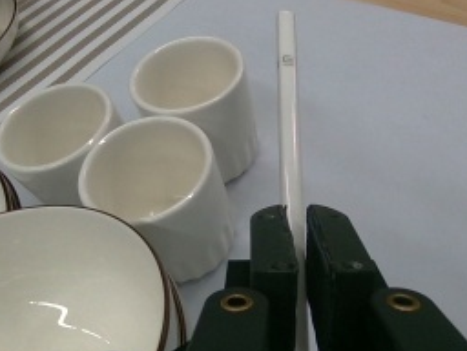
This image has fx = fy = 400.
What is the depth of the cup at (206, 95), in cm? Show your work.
True size ≈ 7.6 cm
Edges: (152, 52), (256, 135)
Apparent size = √((256 - 152)² + (135 - 52)²) = 133 px
Distance from the camera = focal length × true size / apparent size = 400 × 7.6 / 133 = 22.9 cm
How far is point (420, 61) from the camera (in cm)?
29.7
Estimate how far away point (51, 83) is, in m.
0.335
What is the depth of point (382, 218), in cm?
23.0
